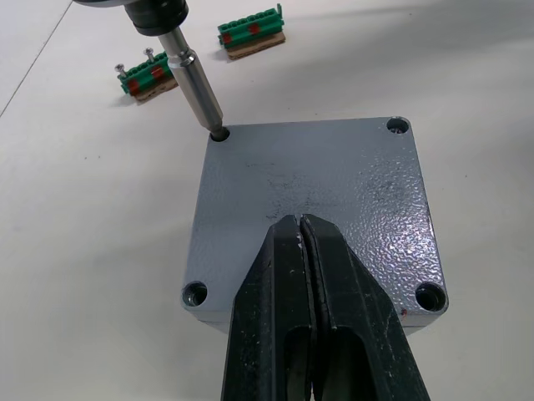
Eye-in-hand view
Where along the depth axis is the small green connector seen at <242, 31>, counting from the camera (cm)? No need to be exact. 22 cm.
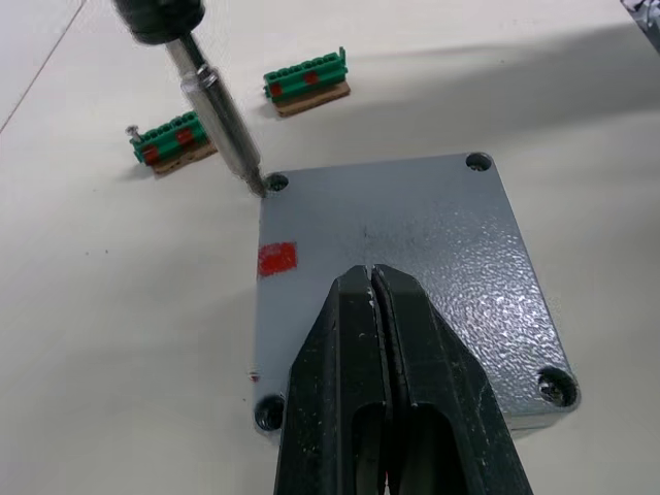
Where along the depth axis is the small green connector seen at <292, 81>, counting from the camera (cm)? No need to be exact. 21 cm.
